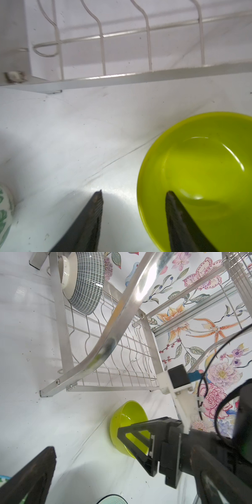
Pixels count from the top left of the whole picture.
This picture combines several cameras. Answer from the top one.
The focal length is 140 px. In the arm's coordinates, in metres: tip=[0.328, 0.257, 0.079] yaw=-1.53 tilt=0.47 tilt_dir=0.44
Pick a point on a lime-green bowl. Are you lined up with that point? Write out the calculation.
Lime-green bowl: pixel (237, 174)
Going straight down, the gripper lands at: (134, 188)
Error right in the picture ≈ 0.092 m
Error up in the picture ≈ 0.000 m
Picture right, in the arm's axes = (cos(yaw), sin(yaw)) = (cos(-1.53), sin(-1.53)) = (0.041, -0.999)
Picture up, in the arm's axes = (-sin(yaw), cos(yaw)) = (0.999, 0.041)
Move = error right × picture right + error up × picture up = 0.092 × (0.041, -0.999) + 0.000 × (0.999, 0.041) = (0.004, -0.092) m
Goal = tip + move = (0.328, 0.257) + (0.004, -0.092) = (0.332, 0.165) m
Length of the move = √(0.004² + (-0.092)²) = 0.092 m
Lined up (within 0.02 m)? 0.092 ≥ 0.02, so no
